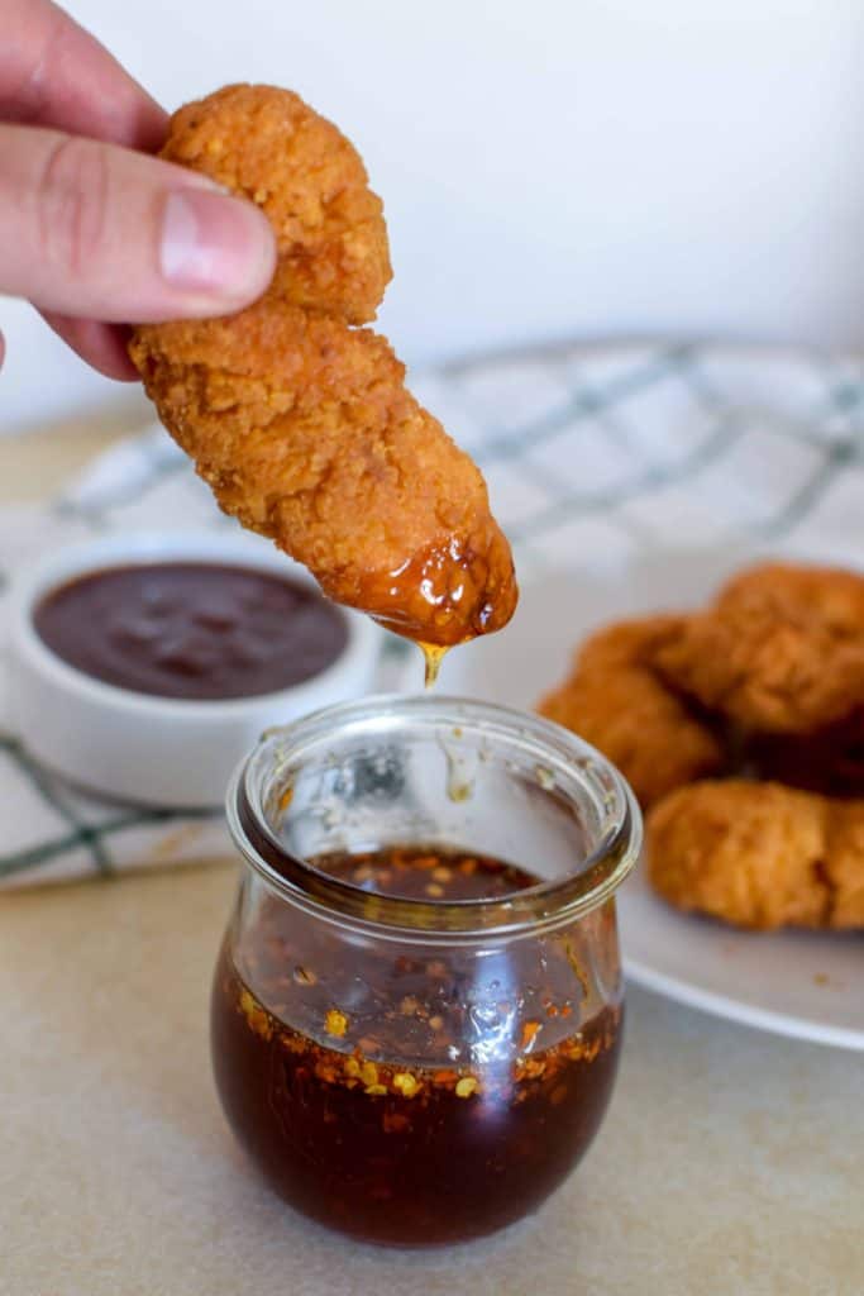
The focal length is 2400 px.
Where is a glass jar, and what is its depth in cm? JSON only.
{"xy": [423, 965], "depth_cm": 36.6}
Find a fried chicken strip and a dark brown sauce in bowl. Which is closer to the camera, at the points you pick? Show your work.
Fried chicken strip: pixel (324, 389), depth ≈ 36.1 cm
Dark brown sauce in bowl: pixel (191, 629), depth ≈ 53.5 cm
Depths: 36.1 < 53.5
Closer: fried chicken strip
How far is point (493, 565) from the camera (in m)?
0.375
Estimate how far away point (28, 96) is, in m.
0.424
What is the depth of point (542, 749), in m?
0.410
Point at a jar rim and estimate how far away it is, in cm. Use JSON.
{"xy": [440, 911], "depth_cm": 35.5}
